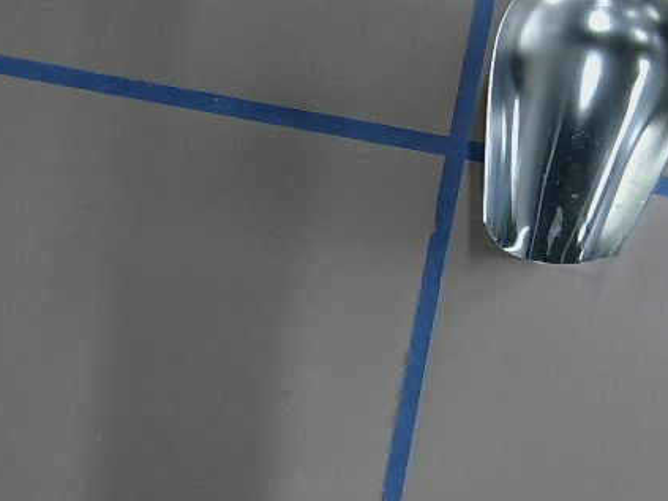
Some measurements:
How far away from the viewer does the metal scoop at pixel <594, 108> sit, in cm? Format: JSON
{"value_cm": 33.9}

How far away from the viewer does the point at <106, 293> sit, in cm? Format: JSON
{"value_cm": 37.6}

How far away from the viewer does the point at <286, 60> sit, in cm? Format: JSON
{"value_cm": 37.3}

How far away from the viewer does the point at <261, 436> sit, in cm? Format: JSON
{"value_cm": 37.5}

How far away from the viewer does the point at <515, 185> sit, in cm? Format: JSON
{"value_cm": 35.3}

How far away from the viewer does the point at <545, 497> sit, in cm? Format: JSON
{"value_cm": 37.2}

